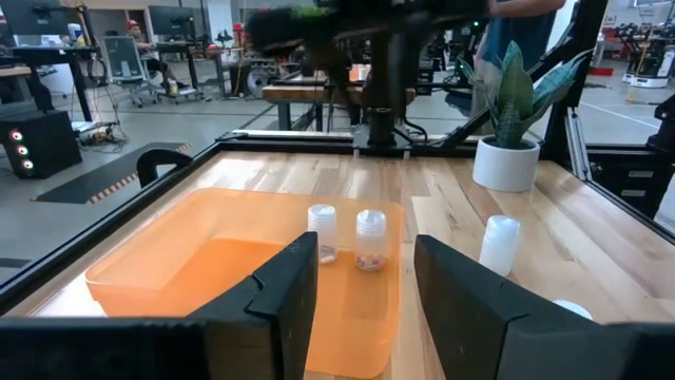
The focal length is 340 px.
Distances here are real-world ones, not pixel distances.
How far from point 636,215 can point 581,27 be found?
0.336 metres

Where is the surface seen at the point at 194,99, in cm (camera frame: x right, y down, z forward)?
(-202.5, -129.6, 472.5)

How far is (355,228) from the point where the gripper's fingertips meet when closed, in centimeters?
29.9

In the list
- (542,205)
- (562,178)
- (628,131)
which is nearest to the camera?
(542,205)

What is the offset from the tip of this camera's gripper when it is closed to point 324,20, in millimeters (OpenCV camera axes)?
(-22, -152, 152)

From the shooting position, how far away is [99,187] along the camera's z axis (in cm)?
250.4

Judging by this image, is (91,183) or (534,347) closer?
(534,347)

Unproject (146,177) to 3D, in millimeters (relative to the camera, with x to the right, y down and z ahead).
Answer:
(-371, -29, 648)

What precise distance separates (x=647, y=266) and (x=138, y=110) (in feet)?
16.782

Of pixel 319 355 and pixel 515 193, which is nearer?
pixel 319 355

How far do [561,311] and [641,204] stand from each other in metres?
0.915

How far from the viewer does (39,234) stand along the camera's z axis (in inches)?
75.29

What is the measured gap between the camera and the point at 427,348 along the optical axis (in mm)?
286

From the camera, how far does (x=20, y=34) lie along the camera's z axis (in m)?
3.012

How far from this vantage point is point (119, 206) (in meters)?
0.499

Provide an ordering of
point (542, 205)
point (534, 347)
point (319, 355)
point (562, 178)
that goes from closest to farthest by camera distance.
1. point (534, 347)
2. point (319, 355)
3. point (542, 205)
4. point (562, 178)

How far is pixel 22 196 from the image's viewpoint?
2357 millimetres

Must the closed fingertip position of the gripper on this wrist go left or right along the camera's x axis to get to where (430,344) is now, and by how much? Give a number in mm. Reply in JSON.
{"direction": "right", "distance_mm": 67}

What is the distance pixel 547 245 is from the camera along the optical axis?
427mm

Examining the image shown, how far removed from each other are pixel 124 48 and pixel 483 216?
4.967 meters

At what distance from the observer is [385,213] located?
0.389 meters

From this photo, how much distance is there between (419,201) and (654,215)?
1.970 feet

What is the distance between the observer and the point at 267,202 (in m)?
0.422

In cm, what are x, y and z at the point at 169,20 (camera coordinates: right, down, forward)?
(-221.6, -223.3, 438.2)

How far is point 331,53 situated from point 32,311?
0.368 m

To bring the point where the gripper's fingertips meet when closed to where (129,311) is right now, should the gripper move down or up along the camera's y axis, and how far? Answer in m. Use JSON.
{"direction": "down", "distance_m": 0.076}
